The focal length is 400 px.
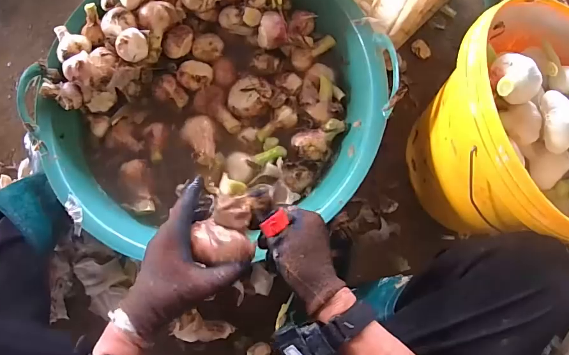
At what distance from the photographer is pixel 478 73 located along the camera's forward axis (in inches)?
14.89

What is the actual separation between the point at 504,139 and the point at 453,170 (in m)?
0.152

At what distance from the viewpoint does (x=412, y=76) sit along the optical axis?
0.747 m

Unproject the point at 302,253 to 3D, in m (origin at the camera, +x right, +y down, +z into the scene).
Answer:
(0.017, 0.070, 0.363)

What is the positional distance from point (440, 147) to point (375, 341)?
11.88 inches

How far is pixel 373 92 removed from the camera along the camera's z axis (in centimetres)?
56.9

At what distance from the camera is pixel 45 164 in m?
0.534

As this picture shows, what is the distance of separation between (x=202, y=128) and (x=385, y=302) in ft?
1.232

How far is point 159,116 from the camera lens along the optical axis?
0.622 meters

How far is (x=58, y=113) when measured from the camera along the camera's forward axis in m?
0.572

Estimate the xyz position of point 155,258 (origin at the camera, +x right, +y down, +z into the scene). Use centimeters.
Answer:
(-12.4, 7.7, 35.9)

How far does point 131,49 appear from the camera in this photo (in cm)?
53.7

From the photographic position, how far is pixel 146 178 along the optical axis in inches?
23.70

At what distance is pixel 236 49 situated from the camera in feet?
2.116

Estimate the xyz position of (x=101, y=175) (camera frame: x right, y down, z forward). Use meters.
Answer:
(-0.300, -0.010, 0.604)
